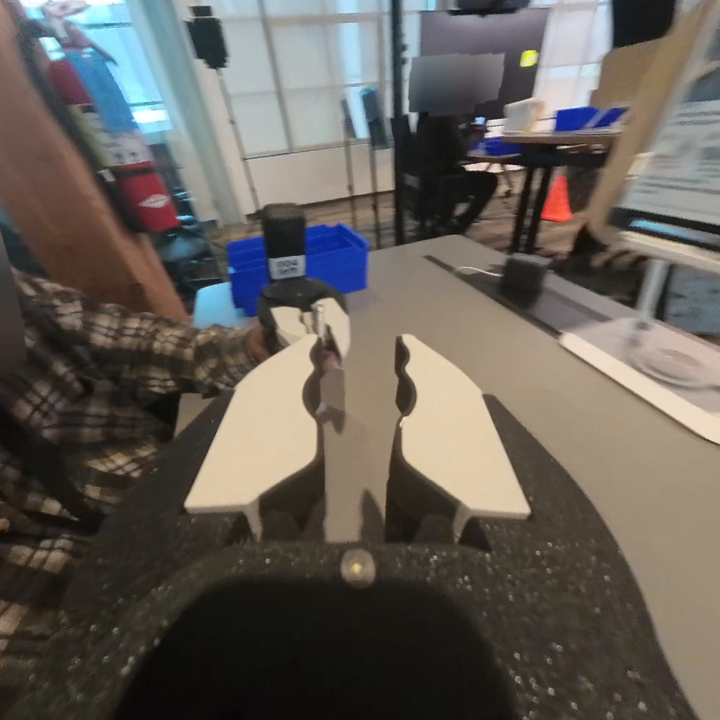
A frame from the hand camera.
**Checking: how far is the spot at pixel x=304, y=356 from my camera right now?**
110 millimeters.

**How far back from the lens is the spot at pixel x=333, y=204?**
4860 millimeters.

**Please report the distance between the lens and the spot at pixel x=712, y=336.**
1363 millimeters.

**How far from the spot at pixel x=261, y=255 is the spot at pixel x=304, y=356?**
707 millimeters.

